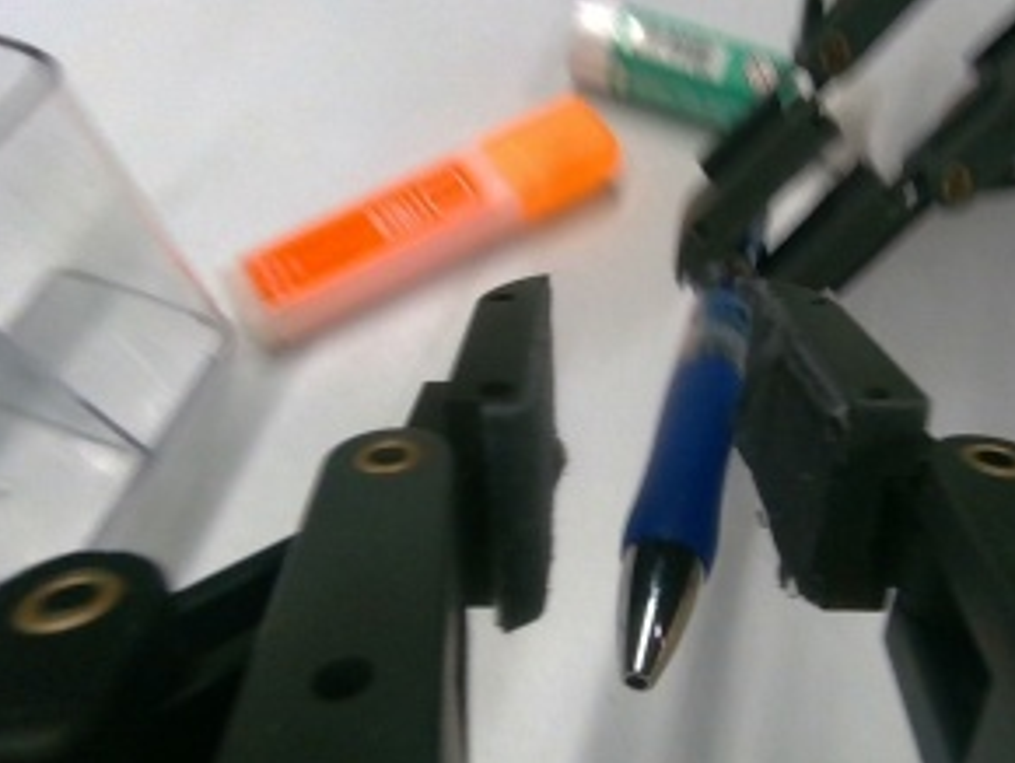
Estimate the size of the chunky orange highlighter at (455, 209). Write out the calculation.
Actual span: about 11.3 cm
Opposite edges: (246, 314), (612, 131)
Span in the image = sqrt((612 - 246)^2 + (314 - 131)^2) = 409 px
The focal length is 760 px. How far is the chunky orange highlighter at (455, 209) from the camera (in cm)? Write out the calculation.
Depth = focal length * actual span / span in the image = 760 * 11.3 / 409 = 21.0 cm
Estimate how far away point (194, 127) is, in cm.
23.7
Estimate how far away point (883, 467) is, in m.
0.081
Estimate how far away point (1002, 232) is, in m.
0.238
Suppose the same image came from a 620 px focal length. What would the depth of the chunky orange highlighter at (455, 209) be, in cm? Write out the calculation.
Depth = focal length * actual span / span in the image = 620 * 11.3 / 409 = 17.1 cm
